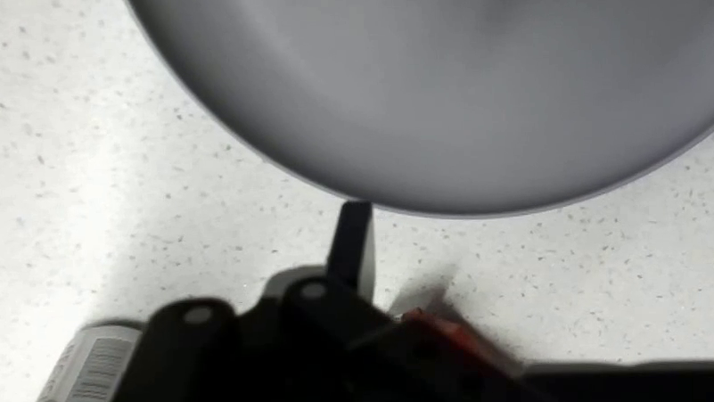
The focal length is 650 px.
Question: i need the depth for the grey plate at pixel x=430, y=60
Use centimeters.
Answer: 25.7

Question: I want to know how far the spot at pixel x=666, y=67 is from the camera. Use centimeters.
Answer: 25.1

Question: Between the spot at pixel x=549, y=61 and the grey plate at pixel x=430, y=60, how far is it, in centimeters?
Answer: 4.9

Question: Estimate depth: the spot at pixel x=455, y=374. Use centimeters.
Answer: 8.6

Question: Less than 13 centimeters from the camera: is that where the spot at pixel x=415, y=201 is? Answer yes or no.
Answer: No

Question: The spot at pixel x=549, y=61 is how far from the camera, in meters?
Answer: 0.255

